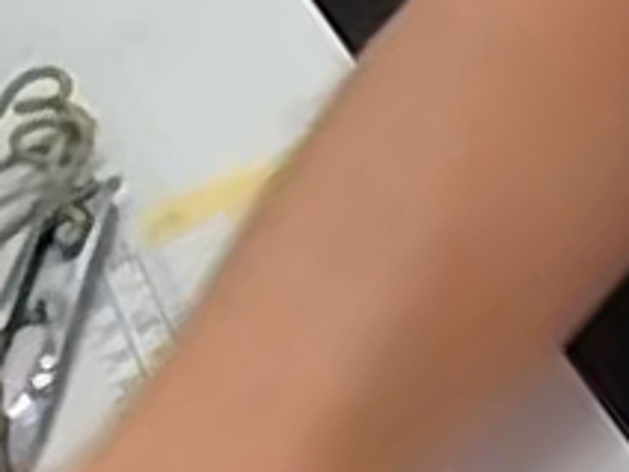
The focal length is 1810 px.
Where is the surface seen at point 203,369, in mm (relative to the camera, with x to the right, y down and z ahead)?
(-18, 21, 294)

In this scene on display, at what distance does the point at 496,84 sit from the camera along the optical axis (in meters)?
0.34

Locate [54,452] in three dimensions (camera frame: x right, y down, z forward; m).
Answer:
(-0.054, 0.045, 0.384)

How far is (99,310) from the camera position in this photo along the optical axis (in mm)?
409

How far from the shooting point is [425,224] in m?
0.33

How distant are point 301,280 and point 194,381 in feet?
0.09

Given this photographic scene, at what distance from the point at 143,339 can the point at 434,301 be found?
0.342ft

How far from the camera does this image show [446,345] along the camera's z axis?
12.66 inches

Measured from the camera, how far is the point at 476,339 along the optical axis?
1.078 feet

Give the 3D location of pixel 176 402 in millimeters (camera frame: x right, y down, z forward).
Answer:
(-21, 26, 288)

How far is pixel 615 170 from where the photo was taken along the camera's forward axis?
35.6 cm

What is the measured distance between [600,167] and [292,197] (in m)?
0.07

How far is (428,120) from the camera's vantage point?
336 mm

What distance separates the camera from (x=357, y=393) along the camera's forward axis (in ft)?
0.97

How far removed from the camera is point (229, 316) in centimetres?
30.4
